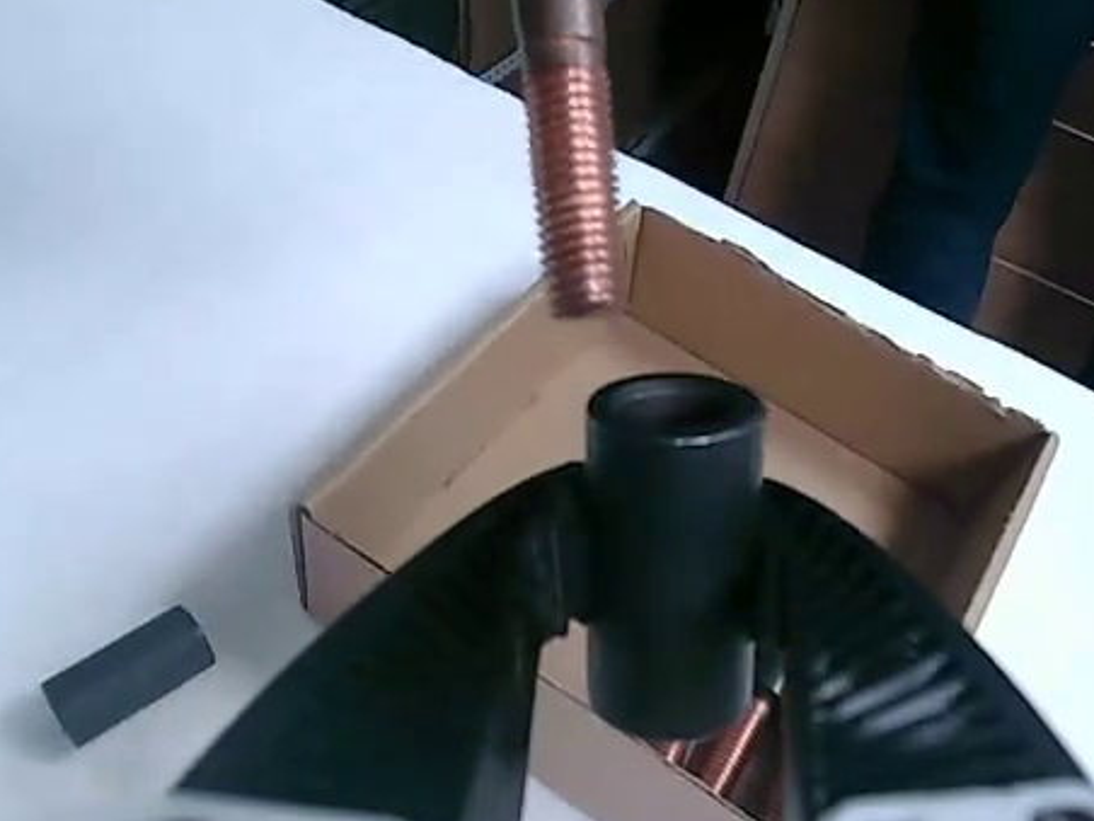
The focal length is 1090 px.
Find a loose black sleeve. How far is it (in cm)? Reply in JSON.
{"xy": [124, 676], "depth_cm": 26.1}
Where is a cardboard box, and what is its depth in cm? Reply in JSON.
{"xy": [891, 395], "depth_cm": 35.2}
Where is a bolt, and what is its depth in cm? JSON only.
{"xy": [569, 124], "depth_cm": 11.7}
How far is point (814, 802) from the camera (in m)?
0.083
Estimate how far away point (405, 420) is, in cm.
28.9
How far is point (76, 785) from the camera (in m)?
0.253
